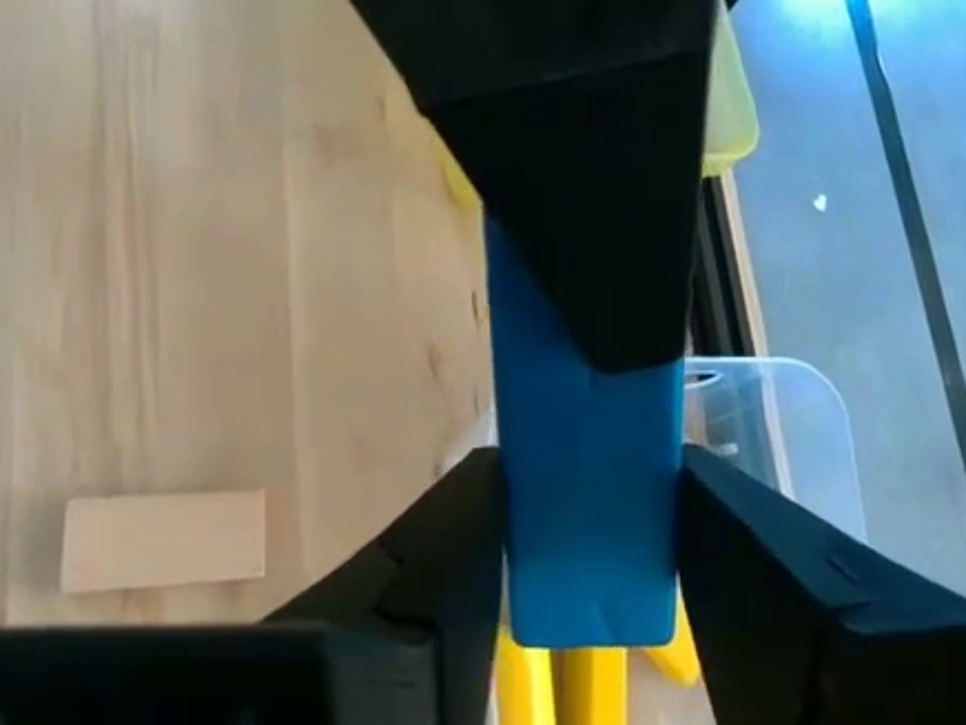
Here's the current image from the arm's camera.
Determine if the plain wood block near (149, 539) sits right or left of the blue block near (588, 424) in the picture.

left

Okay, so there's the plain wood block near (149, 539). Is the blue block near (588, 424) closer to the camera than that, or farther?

closer

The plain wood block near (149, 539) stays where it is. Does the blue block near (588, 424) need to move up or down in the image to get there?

down

